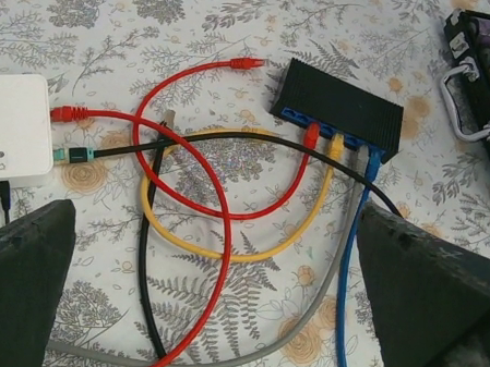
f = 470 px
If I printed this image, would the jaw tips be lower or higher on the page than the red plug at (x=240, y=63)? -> Lower.
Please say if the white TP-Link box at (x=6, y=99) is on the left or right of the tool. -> Left.
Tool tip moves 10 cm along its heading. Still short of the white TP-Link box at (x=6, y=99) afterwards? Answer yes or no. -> Yes.
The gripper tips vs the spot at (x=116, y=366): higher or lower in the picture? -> Higher.
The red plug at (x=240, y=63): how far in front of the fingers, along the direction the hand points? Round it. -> Around 32 cm.
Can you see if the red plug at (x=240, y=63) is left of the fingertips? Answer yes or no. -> No.
